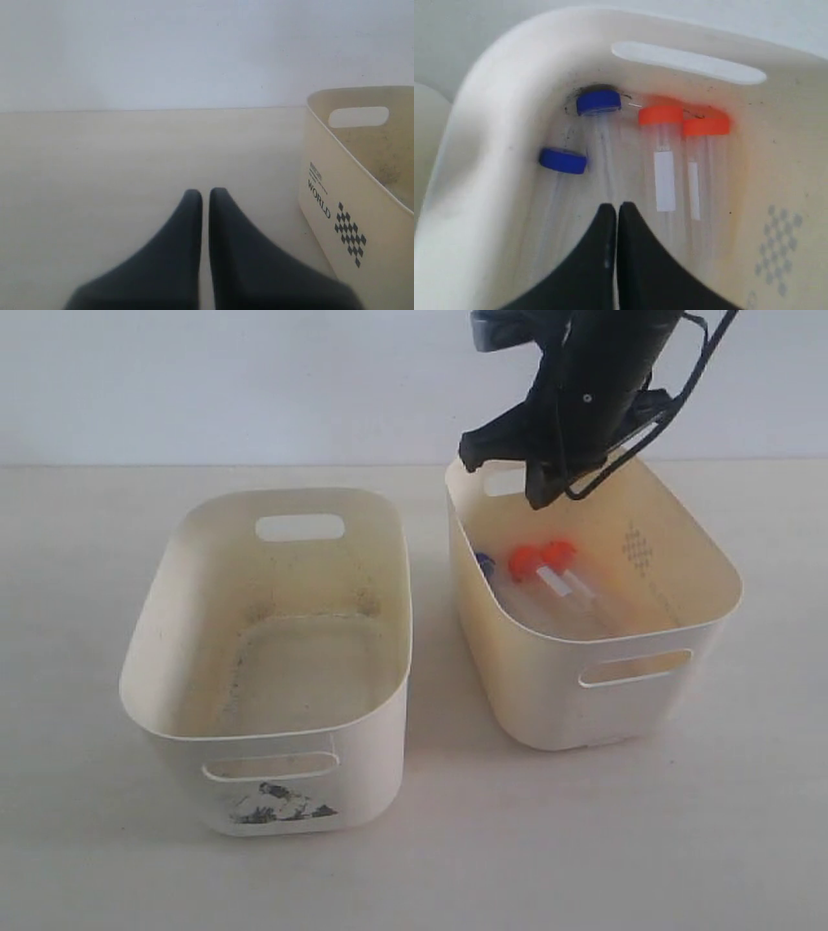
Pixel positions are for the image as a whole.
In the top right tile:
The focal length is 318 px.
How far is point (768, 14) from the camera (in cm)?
26.1
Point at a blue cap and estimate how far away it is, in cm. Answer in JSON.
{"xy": [598, 101], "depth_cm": 23.0}
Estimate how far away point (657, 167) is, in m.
0.258
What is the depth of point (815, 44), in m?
0.261
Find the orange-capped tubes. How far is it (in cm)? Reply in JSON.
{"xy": [661, 115], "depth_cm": 24.0}
